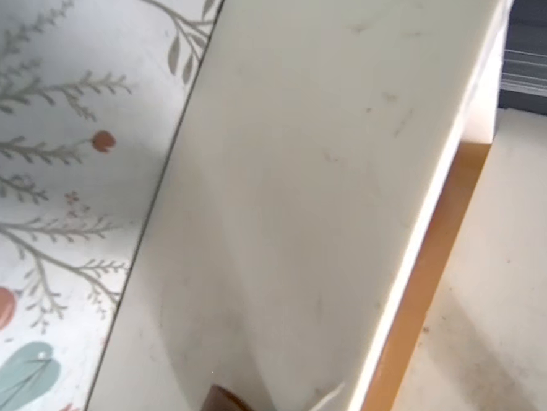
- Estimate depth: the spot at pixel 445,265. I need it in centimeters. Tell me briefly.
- The spot at pixel 445,265 lies at roughly 19.0 cm from the camera.
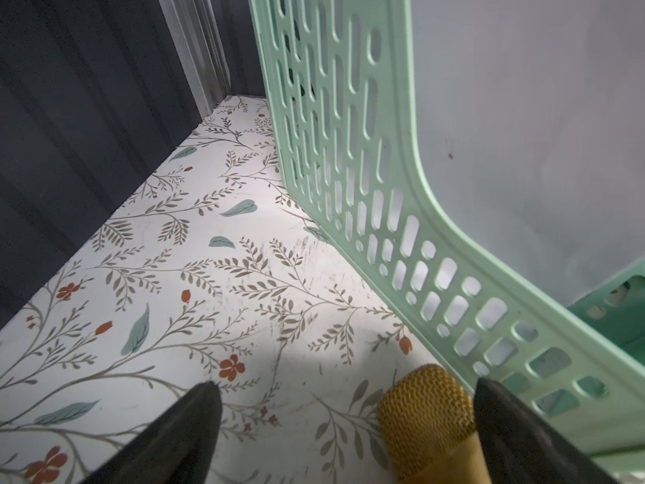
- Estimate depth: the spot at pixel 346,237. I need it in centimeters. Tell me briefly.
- The spot at pixel 346,237 lies at roughly 19.8 cm from the camera.
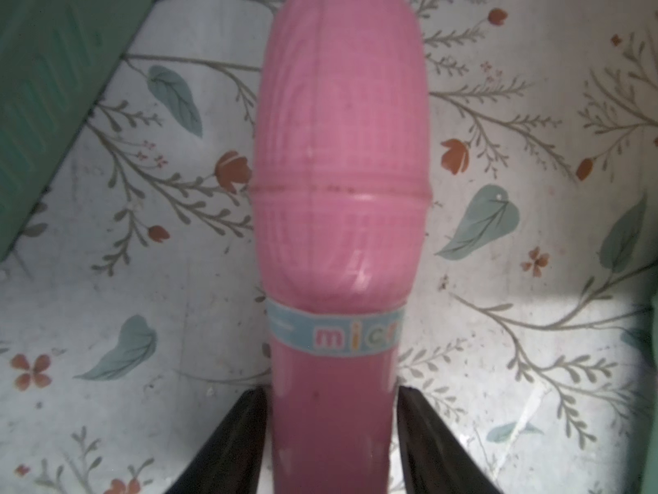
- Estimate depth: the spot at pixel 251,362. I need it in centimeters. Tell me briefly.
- The spot at pixel 251,362 lies at roughly 9.6 cm from the camera.
